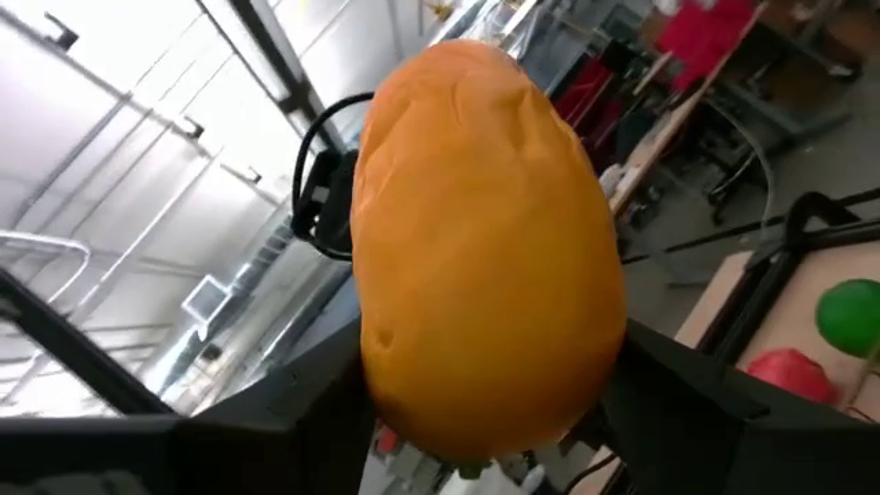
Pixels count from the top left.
Could you tell me how long the mango is in the real world? Answer: around 8.3 cm
What width must the gripper clear to close on the mango? Answer: around 4.8 cm
What distance is the mango from the camera at? Answer: around 7.3 cm
